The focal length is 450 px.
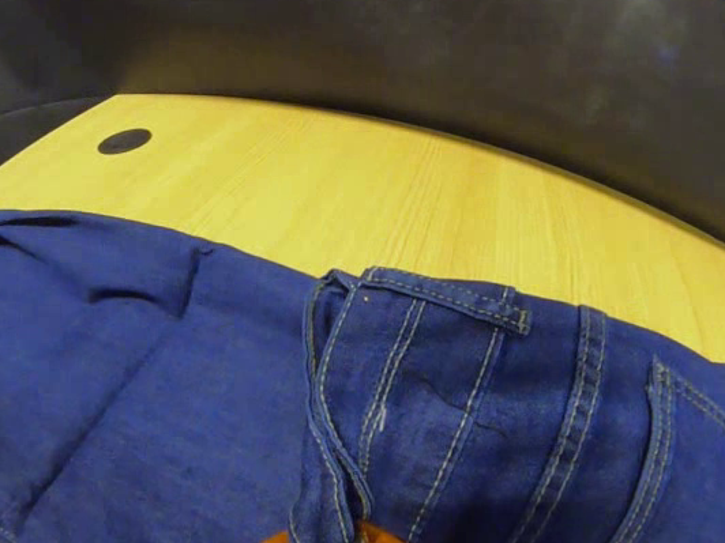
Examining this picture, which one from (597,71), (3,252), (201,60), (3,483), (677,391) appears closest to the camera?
(3,483)

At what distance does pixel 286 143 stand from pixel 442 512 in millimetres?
350

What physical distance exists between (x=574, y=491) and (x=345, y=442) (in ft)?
0.333

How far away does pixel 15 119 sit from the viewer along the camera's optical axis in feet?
1.564

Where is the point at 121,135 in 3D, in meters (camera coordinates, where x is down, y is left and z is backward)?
(-0.173, 0.239, -0.388)

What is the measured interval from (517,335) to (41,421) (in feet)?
0.758

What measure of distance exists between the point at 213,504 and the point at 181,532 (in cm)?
1.9

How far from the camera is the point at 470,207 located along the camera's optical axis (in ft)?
1.085

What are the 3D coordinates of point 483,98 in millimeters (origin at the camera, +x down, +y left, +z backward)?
(-188, -114, -373)

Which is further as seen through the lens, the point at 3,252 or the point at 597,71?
the point at 597,71

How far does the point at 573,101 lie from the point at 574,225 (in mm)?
136

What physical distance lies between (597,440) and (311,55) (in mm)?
417

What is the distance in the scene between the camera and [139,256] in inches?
8.60

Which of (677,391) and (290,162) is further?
(290,162)

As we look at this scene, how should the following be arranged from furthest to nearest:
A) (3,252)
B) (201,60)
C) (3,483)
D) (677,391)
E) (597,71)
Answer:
1. (201,60)
2. (597,71)
3. (3,252)
4. (677,391)
5. (3,483)

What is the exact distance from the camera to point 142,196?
1.008 feet

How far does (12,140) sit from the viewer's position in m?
0.511

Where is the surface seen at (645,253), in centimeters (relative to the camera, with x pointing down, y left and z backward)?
(-3.0, -24.6, -32.6)

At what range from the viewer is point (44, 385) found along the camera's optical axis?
17.0cm

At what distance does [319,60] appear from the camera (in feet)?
1.256

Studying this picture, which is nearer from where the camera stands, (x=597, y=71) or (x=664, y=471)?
(x=664, y=471)

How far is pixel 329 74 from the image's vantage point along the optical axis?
39.5 centimetres

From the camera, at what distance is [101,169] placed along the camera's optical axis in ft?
1.114
